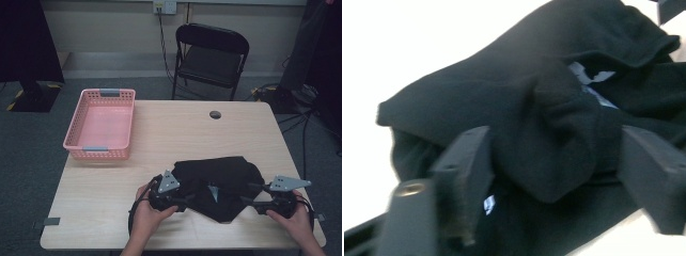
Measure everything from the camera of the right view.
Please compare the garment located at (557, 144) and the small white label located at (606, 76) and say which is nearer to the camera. the garment
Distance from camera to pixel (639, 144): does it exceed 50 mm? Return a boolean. true
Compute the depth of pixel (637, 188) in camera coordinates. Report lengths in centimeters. 8.5 cm
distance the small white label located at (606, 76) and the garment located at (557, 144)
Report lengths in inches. 4.0 in
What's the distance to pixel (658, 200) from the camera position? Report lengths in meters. 0.073 m
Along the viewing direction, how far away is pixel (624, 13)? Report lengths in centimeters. 24.2 cm
